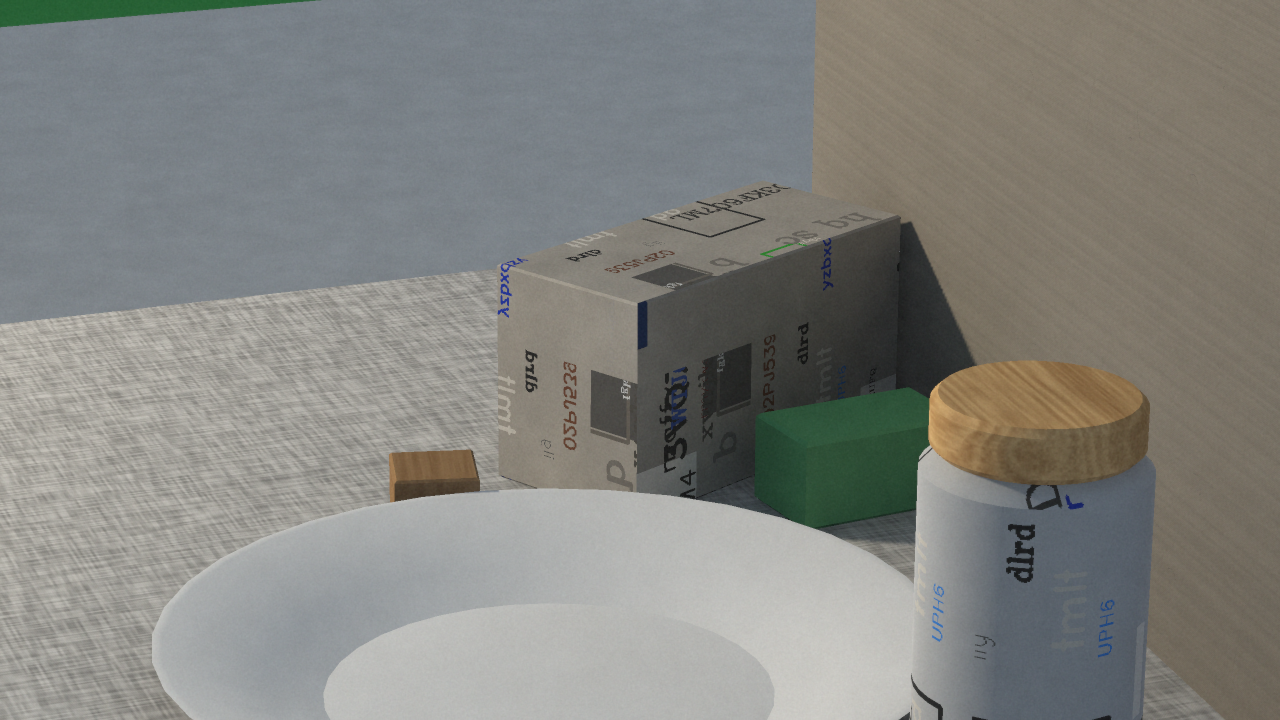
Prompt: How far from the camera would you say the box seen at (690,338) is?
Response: Its depth is about 1.20 m.

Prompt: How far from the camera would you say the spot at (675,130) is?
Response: Its depth is about 5.04 m.

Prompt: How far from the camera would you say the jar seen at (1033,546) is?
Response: Its depth is about 0.93 m.

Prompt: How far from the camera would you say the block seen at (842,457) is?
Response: Its depth is about 1.19 m.

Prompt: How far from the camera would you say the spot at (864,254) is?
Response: Its depth is about 1.26 m.

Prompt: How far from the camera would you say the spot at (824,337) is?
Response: Its depth is about 1.25 m.

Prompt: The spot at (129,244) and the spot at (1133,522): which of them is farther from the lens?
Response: Probably the spot at (129,244).

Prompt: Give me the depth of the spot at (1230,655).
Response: Somewhere near 1.05 m.

